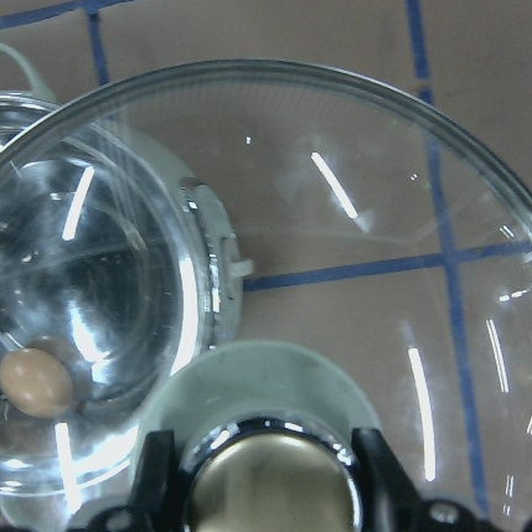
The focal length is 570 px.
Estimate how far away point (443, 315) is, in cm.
43.5
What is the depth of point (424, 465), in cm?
44.7
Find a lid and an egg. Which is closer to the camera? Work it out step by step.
Lid: at (411, 263), depth ≈ 43.4 cm
Egg: at (36, 383), depth ≈ 35.8 cm
Depths: 35.8 < 43.4
Closer to the camera: egg
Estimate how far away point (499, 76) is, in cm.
41.6
